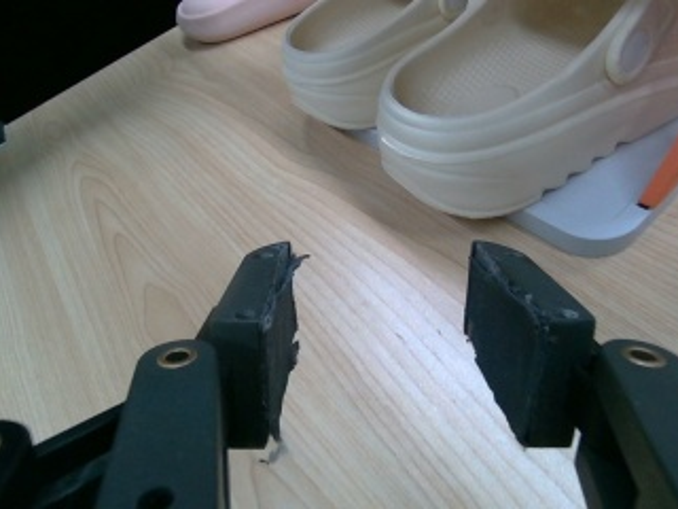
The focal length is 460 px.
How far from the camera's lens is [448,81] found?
0.232 m

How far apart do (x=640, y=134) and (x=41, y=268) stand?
36.0cm

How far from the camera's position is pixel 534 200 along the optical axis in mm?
213

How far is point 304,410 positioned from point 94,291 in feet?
0.526

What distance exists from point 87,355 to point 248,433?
8.23 inches

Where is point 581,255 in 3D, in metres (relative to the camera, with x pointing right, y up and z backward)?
(0.109, 0.000, -0.205)

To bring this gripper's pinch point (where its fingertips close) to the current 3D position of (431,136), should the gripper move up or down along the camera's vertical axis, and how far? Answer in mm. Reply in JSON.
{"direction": "up", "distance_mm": 55}

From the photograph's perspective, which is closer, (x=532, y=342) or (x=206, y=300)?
(x=532, y=342)

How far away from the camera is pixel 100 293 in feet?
0.898

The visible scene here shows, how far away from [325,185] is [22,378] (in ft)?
0.652

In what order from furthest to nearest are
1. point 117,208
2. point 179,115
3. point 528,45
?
point 179,115
point 117,208
point 528,45

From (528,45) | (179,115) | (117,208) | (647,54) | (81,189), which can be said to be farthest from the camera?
(179,115)

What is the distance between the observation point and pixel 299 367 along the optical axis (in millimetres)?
209

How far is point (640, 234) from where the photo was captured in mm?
205

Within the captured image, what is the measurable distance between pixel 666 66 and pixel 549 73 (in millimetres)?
49

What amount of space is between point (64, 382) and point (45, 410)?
0.015 meters

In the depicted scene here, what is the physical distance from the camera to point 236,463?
7.46 inches

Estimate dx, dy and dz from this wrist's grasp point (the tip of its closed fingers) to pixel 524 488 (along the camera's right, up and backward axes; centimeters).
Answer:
(5.4, -7.5, -4.5)

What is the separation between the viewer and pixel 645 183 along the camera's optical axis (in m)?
0.208

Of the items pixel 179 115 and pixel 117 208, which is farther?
pixel 179 115

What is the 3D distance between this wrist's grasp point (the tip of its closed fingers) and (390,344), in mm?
99

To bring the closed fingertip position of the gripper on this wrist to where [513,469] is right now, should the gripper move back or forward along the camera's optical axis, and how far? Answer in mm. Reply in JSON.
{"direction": "forward", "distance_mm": 50}

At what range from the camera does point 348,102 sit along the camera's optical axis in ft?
0.864

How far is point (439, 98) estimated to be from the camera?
0.230 meters

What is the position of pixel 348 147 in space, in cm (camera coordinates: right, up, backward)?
(0.6, 6.9, -29.8)

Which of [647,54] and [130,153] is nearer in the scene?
[647,54]

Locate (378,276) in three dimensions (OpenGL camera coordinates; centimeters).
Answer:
(2.0, -1.1, -22.9)
